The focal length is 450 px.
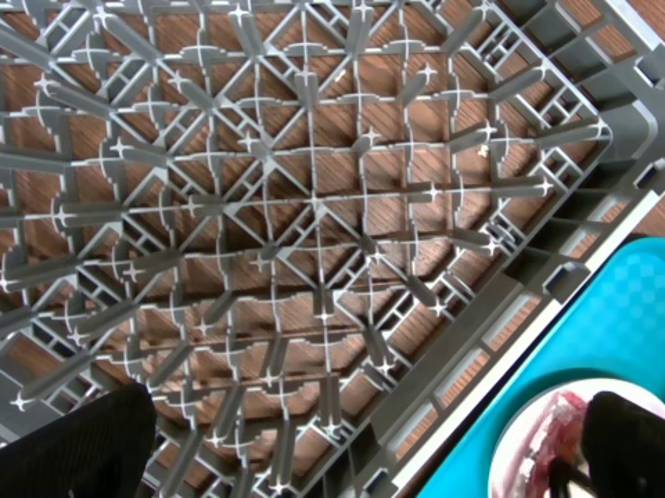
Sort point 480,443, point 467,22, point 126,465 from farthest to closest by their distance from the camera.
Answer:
point 480,443 > point 467,22 > point 126,465

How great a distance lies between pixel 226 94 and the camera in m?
0.354

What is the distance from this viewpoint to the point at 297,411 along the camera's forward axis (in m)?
0.384

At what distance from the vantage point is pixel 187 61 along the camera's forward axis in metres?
0.351

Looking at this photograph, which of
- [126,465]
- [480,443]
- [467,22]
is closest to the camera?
[126,465]

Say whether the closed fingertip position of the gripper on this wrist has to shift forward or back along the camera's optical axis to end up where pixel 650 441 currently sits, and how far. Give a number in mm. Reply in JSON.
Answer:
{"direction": "back", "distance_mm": 25}

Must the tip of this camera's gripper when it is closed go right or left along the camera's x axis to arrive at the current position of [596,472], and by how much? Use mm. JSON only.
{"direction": "right", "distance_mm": 47}

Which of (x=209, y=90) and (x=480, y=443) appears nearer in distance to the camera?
(x=209, y=90)

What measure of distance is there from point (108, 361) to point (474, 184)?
0.332 metres

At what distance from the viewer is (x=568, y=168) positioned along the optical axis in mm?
361

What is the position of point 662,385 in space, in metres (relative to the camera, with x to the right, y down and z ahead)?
(0.311, 0.129, 0.394)

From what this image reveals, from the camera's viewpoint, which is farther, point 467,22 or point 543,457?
point 543,457

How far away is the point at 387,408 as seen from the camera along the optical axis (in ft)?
1.179

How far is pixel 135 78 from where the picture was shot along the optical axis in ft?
1.170

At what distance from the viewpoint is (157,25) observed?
0.353m

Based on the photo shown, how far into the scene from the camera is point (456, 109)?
35.0 cm

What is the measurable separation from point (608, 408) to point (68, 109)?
15.58 inches

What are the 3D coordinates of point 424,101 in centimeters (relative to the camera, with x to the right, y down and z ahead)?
(7.5, -11.9, 35.9)

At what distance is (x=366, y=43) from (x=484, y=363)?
0.832 ft

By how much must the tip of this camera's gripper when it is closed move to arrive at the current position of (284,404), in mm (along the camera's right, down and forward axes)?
(-46, 95, 282)

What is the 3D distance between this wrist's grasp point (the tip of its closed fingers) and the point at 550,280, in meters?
0.252

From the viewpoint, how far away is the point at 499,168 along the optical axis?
14.13 inches

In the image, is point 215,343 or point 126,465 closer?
point 126,465

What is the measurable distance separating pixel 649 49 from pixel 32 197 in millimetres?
451

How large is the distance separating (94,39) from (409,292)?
1.016 ft

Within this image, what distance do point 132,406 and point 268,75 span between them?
0.313 metres

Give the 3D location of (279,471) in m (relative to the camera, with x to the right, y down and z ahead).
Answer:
(-0.037, 0.157, 0.319)
